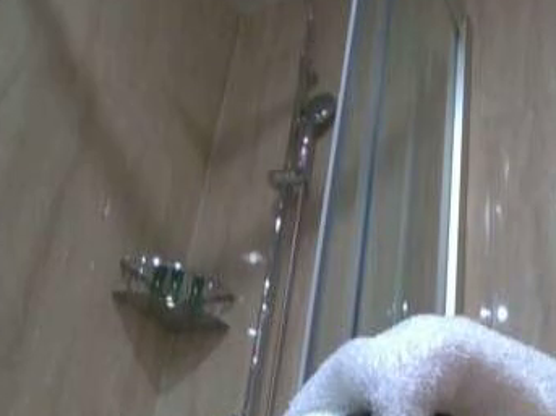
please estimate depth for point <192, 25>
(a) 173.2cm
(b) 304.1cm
a
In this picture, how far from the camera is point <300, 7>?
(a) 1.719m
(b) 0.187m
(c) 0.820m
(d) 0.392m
a
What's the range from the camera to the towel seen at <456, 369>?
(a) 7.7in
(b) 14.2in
a
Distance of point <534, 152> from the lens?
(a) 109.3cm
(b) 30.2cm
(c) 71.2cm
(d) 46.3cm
a
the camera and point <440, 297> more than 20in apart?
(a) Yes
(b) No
a
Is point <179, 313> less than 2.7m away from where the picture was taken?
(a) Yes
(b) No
a
